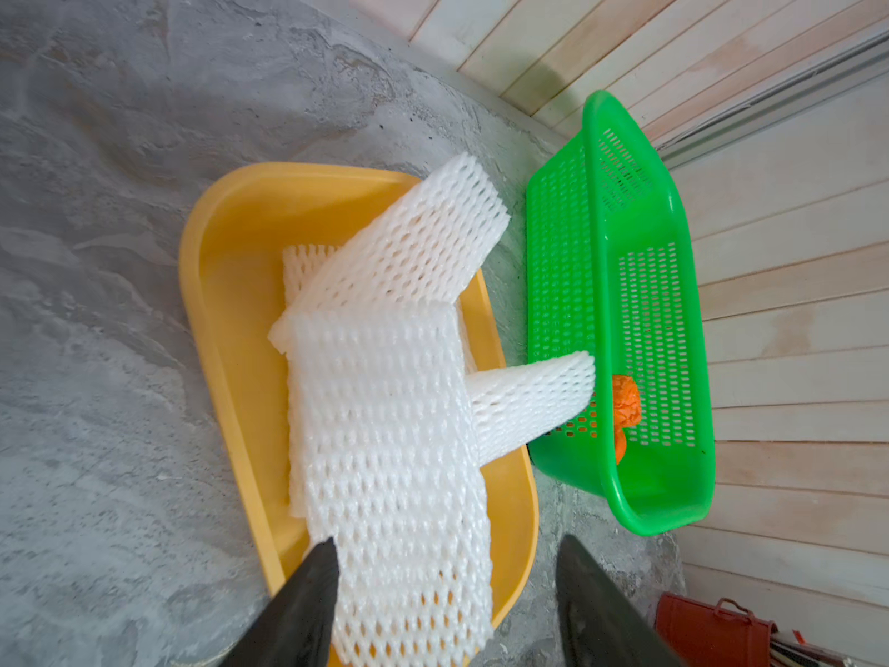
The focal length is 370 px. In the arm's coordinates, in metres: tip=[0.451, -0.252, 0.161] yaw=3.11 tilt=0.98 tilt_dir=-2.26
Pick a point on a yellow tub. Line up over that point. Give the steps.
Yellow tub: at (223, 300)
Spot straight below the gripper: (305, 508)
Offset right in the image ≈ -0.035 m
Offset up in the image ≈ 0.091 m
Image right, in the arm's axes = (cos(yaw), sin(yaw)) = (cos(3.11), sin(3.11)) = (-1.000, 0.032)
Image up, in the arm's axes = (-sin(yaw), cos(yaw)) = (-0.032, -1.000)
Move = offset right × image right + offset up × image up = -0.035 × (-1.000, 0.032) + 0.091 × (-0.032, -1.000) = (0.032, -0.092) m
New position = tip + move = (0.451, -0.252) + (0.032, -0.092) = (0.483, -0.344) m
Length of the move = √(0.032² + (-0.092)²) = 0.097 m
Already lined up (within 0.02 m)? 0.097 ≥ 0.02, so no
